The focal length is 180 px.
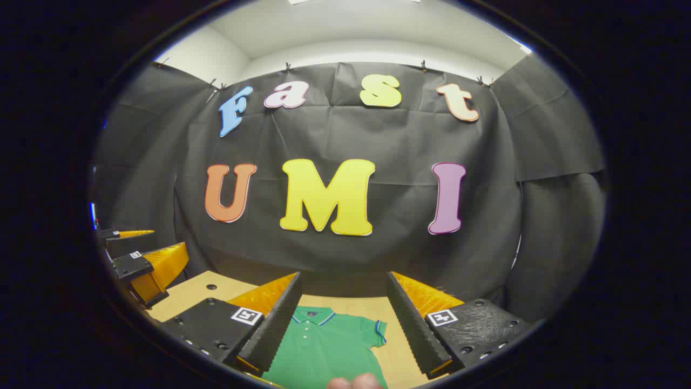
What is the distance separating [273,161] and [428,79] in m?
0.996

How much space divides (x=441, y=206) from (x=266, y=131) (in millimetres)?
839

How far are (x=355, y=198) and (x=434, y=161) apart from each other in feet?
1.190

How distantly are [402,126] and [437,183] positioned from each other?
1.046 feet

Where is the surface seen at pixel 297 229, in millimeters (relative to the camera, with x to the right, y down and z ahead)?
(-185, 132, 623)

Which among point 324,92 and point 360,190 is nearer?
point 360,190

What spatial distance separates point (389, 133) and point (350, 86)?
0.367 metres

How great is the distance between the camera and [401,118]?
66.6 cm

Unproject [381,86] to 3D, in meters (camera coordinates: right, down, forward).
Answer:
(0.181, -0.655, 0.698)

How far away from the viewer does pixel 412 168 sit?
2.054ft

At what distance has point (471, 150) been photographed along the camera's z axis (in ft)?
1.972

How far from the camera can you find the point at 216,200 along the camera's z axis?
641mm

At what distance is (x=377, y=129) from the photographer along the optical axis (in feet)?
2.189

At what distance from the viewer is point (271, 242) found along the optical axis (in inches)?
24.39

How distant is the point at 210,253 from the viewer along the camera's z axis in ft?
2.033

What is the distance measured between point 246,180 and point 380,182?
1.827 ft

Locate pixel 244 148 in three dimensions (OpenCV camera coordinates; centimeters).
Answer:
(-48.5, -26.9, 68.2)

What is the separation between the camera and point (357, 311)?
544 millimetres

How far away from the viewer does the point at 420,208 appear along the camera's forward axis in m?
0.595

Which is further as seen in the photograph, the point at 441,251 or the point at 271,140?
the point at 271,140

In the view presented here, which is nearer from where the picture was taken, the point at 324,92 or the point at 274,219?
the point at 274,219
